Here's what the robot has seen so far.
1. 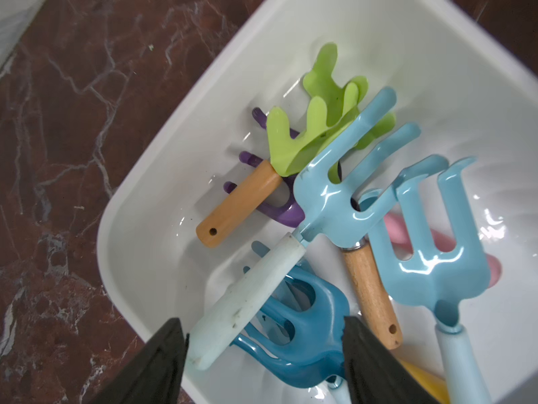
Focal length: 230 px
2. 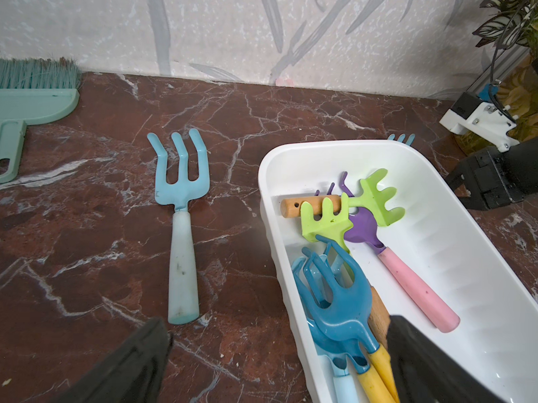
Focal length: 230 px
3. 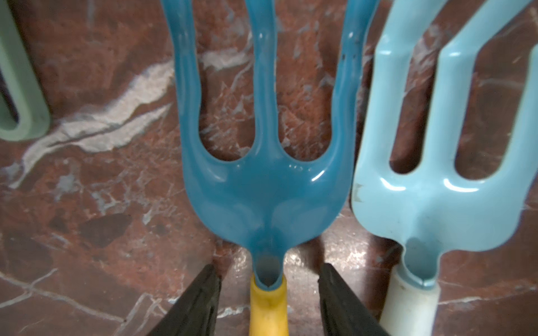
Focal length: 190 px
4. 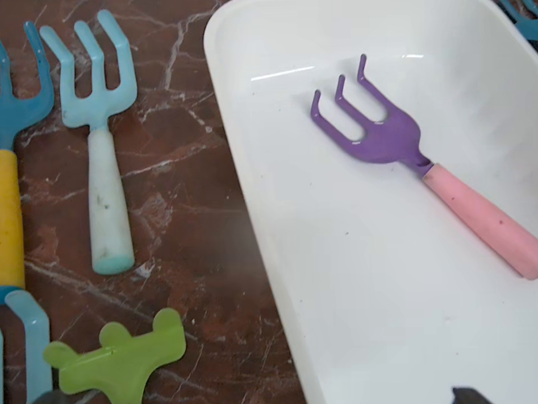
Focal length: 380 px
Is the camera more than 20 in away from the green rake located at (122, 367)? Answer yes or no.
no
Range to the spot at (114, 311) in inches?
9.6
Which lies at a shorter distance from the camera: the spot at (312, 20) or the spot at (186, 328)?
spot at (186, 328)
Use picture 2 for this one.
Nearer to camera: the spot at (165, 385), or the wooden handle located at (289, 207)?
spot at (165, 385)
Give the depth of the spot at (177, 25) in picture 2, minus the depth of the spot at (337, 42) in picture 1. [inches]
7.7
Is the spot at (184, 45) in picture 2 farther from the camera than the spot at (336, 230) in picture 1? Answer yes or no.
yes
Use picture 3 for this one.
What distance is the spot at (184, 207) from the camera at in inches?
3.5
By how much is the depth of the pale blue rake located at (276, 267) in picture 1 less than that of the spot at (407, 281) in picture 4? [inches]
4.8
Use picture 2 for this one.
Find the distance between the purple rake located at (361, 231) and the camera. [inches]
11.6
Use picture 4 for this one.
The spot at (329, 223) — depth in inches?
11.3
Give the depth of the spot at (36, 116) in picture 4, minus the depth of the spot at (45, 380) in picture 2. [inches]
4.6
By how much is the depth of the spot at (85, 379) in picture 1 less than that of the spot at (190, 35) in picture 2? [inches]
5.5
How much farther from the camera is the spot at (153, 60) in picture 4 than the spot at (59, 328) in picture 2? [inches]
6.0
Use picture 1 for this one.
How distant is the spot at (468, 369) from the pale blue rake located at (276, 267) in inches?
5.5
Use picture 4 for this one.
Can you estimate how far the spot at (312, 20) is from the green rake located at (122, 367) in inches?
10.7
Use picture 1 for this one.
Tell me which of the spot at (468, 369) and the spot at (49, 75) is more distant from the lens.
spot at (49, 75)
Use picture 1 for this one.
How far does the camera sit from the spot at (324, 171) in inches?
6.3
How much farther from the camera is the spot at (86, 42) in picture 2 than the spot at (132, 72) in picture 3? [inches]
10.8
